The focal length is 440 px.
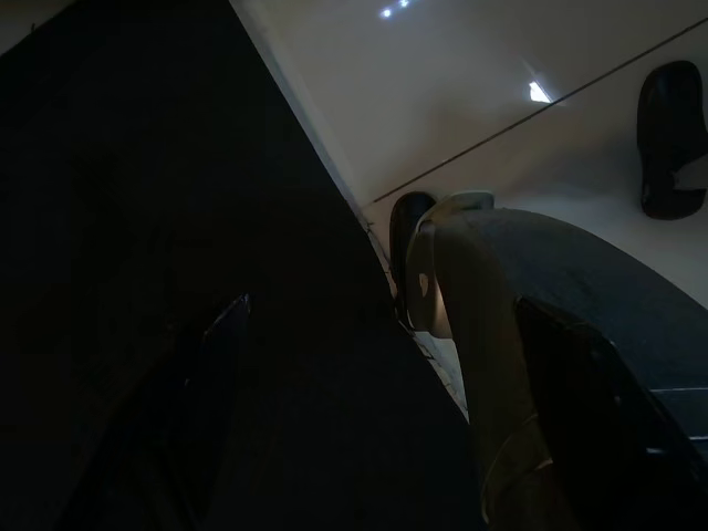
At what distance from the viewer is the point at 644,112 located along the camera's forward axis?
1.753 ft

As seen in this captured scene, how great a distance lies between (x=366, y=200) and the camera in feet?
2.003

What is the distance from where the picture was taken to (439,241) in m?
0.244

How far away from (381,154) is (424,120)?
0.071 meters

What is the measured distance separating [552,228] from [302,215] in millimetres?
420

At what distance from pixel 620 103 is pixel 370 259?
0.366 meters

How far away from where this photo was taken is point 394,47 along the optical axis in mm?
552

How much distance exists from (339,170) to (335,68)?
13.1cm

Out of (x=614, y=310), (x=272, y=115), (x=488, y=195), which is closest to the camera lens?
(x=614, y=310)

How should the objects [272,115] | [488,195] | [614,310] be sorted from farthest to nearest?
[272,115]
[488,195]
[614,310]

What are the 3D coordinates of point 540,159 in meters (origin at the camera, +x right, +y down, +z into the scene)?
(0.240, -0.138, 0.567)

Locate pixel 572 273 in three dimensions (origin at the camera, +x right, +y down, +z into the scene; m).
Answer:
(0.070, 0.002, 0.141)

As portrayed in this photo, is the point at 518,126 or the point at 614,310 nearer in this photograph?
the point at 614,310

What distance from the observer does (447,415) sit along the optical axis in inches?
24.11

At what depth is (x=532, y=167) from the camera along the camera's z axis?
570mm

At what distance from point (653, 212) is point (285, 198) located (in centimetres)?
45.6

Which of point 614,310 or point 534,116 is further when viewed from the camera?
point 534,116

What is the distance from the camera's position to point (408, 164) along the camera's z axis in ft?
1.953

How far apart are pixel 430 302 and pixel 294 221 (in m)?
0.326

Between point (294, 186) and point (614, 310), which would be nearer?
point (614, 310)

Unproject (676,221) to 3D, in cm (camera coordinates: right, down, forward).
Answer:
(42.4, -6.0, 57.6)

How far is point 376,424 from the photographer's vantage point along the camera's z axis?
0.620m

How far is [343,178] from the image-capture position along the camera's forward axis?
0.607 metres
